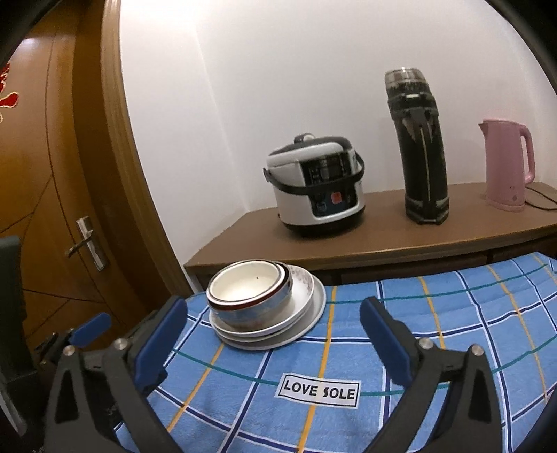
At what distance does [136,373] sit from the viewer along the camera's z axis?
5.6 centimetres

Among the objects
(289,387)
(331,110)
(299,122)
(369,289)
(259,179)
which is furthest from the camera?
(259,179)

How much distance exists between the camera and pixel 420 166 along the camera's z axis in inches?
12.64

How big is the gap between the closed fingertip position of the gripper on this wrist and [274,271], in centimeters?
18.3

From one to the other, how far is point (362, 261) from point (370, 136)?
1.538ft

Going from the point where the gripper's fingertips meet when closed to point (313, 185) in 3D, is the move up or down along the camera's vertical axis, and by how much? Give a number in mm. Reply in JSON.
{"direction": "up", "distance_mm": 137}

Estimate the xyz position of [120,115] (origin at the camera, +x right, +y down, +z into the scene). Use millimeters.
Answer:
(-344, -280, 332)

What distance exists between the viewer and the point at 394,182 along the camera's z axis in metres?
0.62

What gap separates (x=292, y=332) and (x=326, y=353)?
5.8cm

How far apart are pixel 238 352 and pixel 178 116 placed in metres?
0.62

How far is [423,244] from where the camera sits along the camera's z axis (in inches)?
12.13

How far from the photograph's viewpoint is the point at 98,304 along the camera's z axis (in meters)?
0.42

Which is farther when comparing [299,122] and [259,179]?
[259,179]

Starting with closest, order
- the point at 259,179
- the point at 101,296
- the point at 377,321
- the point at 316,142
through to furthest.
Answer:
the point at 377,321
the point at 316,142
the point at 101,296
the point at 259,179

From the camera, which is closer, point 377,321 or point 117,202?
point 377,321

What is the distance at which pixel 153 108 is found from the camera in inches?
16.60

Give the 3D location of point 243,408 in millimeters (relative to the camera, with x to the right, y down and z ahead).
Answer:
(-34, 199, 191)

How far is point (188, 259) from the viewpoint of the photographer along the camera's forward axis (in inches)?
21.15

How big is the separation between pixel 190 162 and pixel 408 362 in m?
0.64

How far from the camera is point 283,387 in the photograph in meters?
0.21

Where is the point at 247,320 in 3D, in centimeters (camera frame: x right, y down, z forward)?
(-3.1, 10.2, 25.1)

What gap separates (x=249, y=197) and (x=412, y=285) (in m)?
0.66

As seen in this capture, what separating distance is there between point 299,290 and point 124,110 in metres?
0.54

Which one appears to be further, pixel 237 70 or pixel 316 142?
pixel 237 70

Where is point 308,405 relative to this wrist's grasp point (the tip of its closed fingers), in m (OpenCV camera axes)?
(0.038, 0.146, 0.050)

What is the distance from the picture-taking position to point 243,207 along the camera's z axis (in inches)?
32.67

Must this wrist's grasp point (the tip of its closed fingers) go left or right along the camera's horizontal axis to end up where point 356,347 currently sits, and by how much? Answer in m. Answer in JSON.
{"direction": "right", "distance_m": 0.107}
